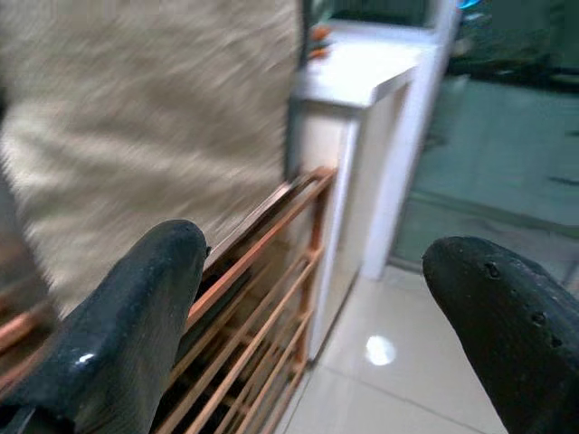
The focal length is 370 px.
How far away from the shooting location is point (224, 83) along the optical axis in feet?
1.04

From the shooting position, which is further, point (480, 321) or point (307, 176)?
point (307, 176)

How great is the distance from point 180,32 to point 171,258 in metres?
0.23

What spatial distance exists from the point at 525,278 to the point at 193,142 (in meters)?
0.27

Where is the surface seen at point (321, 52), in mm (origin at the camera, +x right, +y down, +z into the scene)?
(76, -366, 827)

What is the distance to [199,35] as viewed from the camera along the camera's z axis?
275 mm

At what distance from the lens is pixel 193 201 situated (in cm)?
32.5

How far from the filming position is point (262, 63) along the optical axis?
36.4 cm

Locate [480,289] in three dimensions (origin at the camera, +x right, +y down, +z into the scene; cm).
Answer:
(4.1, 1.6, 7.8)

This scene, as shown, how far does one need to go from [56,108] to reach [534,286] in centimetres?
23.6

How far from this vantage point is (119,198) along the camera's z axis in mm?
258

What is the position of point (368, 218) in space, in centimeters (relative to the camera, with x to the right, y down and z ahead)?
(22.9, 1.4, 103.8)

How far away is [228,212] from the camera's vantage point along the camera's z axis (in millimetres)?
386

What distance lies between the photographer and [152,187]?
278mm

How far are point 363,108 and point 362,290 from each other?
0.69 metres

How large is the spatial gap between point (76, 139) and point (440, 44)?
94.9cm

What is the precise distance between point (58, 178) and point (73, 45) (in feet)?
0.25

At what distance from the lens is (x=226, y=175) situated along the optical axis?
365 millimetres

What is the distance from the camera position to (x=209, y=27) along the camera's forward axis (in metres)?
0.28

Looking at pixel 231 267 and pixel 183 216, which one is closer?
pixel 183 216

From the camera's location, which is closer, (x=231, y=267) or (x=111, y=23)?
(x=111, y=23)

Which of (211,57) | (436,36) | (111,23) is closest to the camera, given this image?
(111,23)

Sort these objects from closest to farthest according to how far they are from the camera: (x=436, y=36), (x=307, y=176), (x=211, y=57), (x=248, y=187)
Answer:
1. (x=211, y=57)
2. (x=248, y=187)
3. (x=307, y=176)
4. (x=436, y=36)
